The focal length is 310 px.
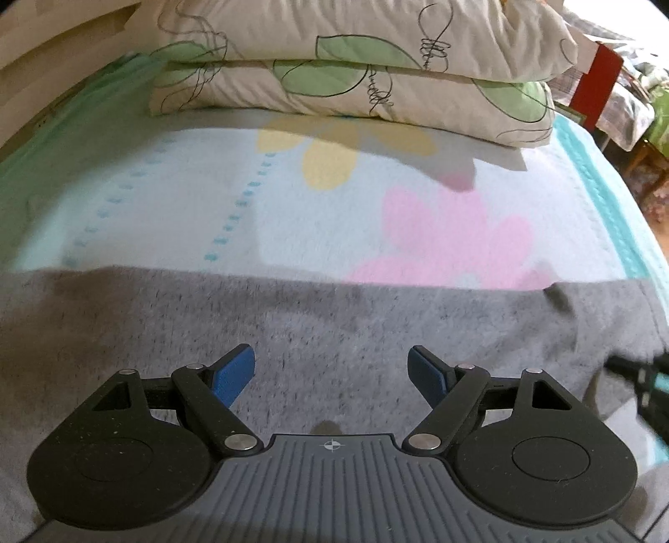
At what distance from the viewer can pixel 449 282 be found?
266mm

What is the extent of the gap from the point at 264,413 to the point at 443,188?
0.302 m

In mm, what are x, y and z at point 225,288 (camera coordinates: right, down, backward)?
(-82, 7, -232)

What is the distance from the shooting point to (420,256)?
27.9 centimetres

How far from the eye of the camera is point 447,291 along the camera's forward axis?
25.5 centimetres

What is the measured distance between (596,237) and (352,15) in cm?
45.2

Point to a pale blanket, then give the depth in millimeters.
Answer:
[293,217], 290 millimeters

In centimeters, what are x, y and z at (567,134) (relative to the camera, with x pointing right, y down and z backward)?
(58.0, -35.7, -54.5)

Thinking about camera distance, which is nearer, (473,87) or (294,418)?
(294,418)

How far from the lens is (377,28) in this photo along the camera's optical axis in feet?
0.919

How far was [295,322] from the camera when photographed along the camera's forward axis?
8.95 inches

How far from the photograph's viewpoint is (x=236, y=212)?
289mm

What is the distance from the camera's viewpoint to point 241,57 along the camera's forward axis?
333 mm

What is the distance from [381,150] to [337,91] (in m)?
0.106

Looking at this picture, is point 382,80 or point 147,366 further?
point 382,80

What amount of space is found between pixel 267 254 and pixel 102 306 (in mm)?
150

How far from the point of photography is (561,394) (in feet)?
0.228

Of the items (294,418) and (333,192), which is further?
(333,192)
